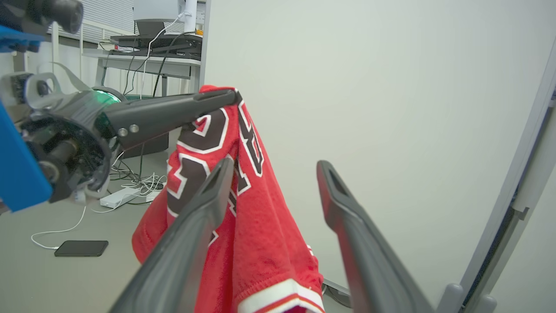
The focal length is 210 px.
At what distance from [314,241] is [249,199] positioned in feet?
2.217

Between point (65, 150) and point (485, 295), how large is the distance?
34.73 inches

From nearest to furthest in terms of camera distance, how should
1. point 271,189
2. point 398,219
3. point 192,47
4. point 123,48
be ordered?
point 271,189 → point 398,219 → point 192,47 → point 123,48

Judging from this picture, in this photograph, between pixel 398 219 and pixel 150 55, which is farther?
pixel 150 55

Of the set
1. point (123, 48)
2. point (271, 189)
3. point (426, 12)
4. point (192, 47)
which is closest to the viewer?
point (271, 189)

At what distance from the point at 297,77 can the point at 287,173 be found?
1.037 ft

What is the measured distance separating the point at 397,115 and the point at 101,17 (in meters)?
3.113

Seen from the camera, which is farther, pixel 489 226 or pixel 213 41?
pixel 213 41

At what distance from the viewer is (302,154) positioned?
2.295 ft

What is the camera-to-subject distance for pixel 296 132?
2.282ft

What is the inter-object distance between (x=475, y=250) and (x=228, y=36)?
3.260 feet

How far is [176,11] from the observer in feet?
3.588

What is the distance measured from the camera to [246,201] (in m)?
0.130

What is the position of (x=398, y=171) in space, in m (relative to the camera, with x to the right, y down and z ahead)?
(0.340, 0.044, 0.583)

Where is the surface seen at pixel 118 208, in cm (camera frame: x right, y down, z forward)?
(-82.0, 27.7, 108.3)

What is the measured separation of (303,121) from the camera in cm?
67.9

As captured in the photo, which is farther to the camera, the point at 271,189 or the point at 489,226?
the point at 489,226

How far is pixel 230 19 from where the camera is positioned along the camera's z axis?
73.4cm

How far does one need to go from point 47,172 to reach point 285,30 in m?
0.706

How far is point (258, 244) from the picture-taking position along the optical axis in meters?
0.125

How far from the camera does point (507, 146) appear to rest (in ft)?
1.547

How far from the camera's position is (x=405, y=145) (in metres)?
0.567

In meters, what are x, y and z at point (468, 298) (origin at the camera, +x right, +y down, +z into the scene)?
(0.544, 0.408, 0.565)
